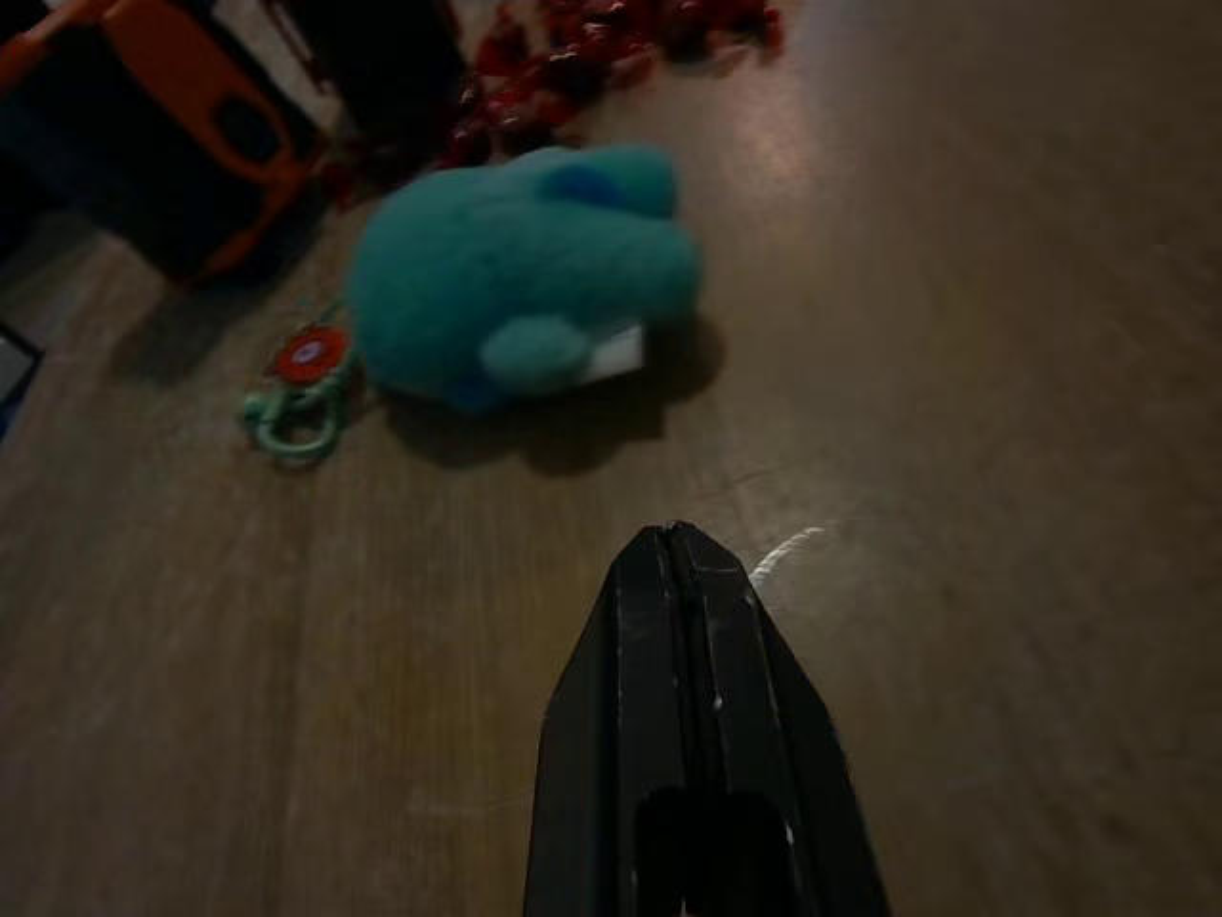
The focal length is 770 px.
(1) Figure out the length of the teal plush keychain. (Unit: millimeters) A rough figure will do.
Solution: 89 millimeters
(2) Nearer to camera: the teal plush keychain, or the green-ringed keys?
Solution: the teal plush keychain
